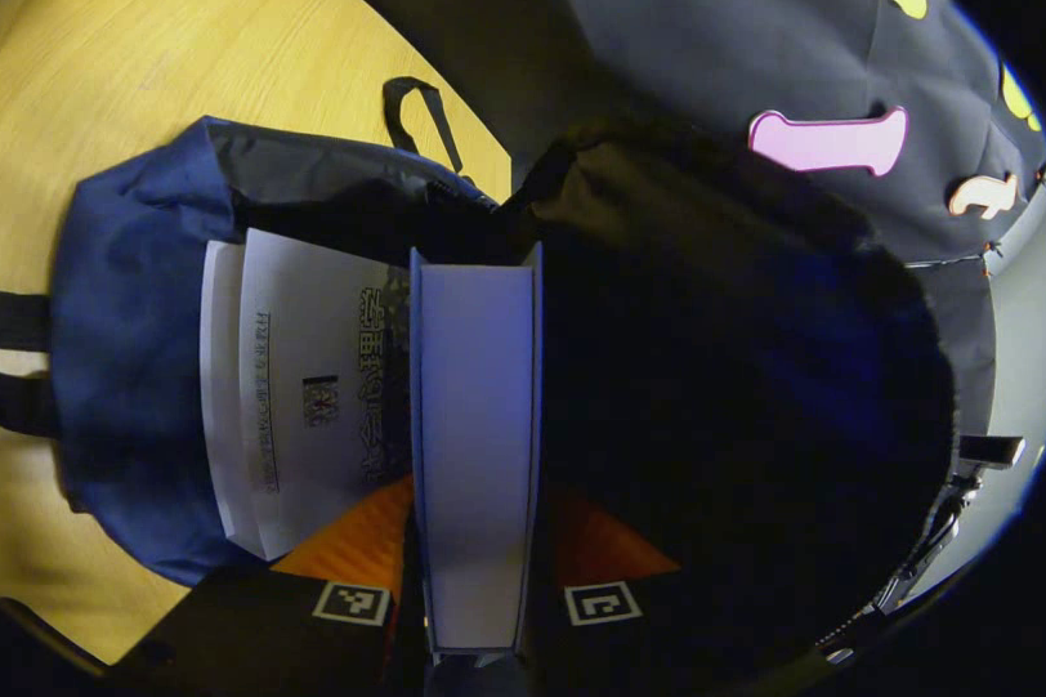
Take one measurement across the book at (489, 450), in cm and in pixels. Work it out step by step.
Real size ≈ 3.4 cm
Opposite edges: (412, 450), (539, 450)
Size in pixels = 539 − 412 = 127 px
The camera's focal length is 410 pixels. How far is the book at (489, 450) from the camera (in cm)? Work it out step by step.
Depth = focal length × real size / size in pixels = 410 × 3.4 / 127 = 11.0 cm
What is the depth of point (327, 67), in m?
0.25
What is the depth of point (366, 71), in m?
0.28
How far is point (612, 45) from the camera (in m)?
0.33
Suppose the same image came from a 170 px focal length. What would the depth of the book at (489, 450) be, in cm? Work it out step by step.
Depth = focal length × real size / size in pixels = 170 × 3.4 / 127 = 4.6 cm
